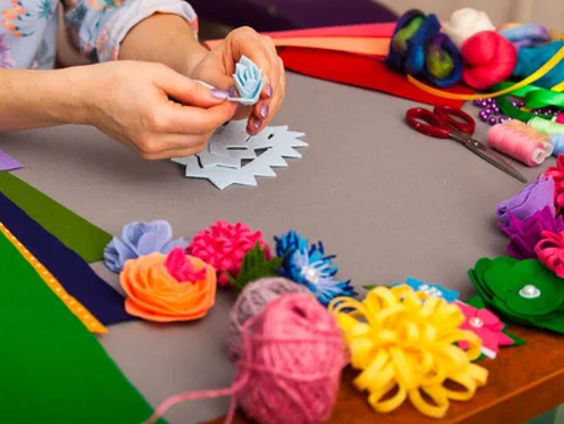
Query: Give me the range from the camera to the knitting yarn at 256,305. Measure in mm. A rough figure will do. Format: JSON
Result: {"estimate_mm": 841}
